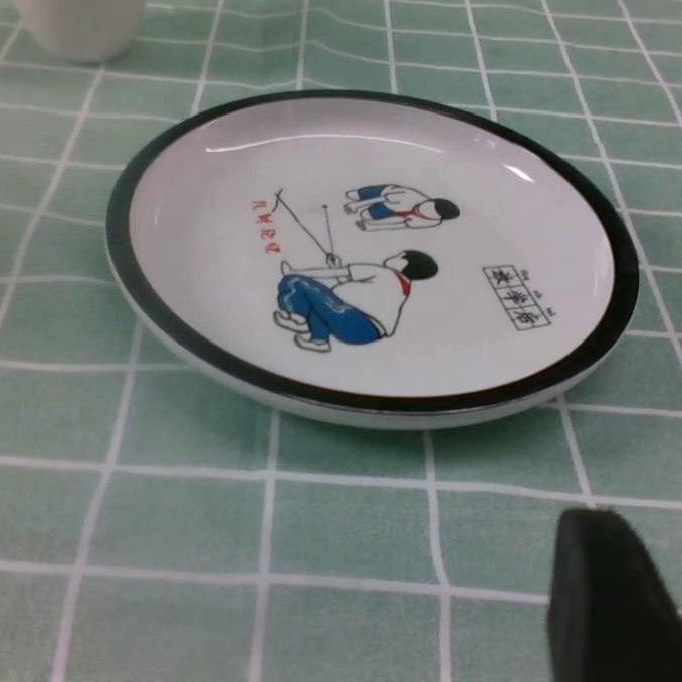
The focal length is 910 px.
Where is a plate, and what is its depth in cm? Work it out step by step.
Location: (376, 261)
Endpoints: (106, 225), (636, 294)
Size in the image = sqrt((636 - 106)**2 + (294 - 225)**2) = 534 px
Physical size ~ 19.0 cm
Depth = focal length * physical size / size in the image = 910 * 19.0 / 534 = 32.4 cm
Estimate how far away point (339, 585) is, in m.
0.249
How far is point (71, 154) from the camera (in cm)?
38.8
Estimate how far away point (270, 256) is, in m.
0.344
